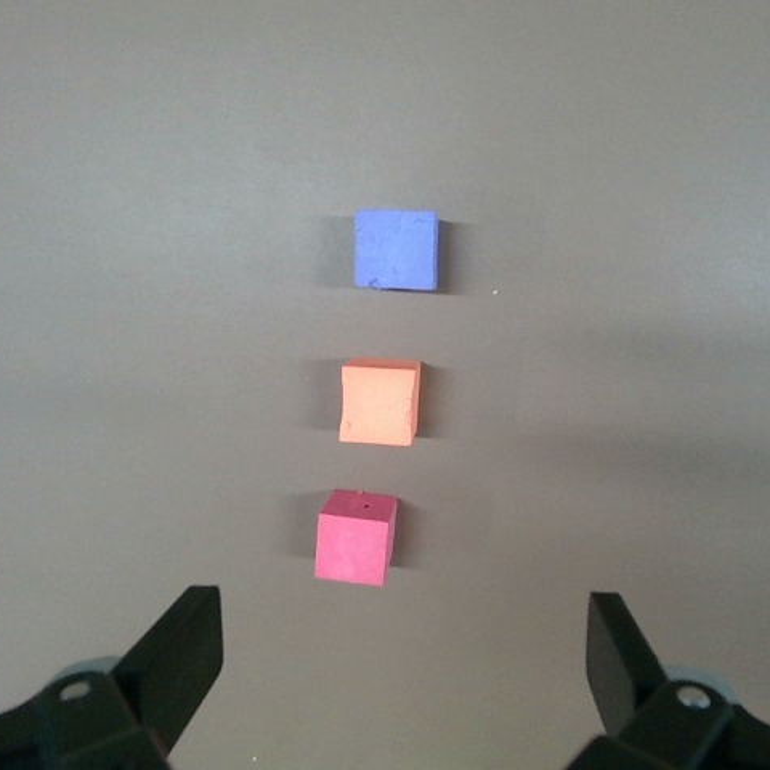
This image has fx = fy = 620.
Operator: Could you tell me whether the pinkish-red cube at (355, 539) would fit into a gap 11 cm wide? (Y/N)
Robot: Y
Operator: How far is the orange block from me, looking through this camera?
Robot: 49.7 cm
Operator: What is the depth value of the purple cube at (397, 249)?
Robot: 47.4 cm
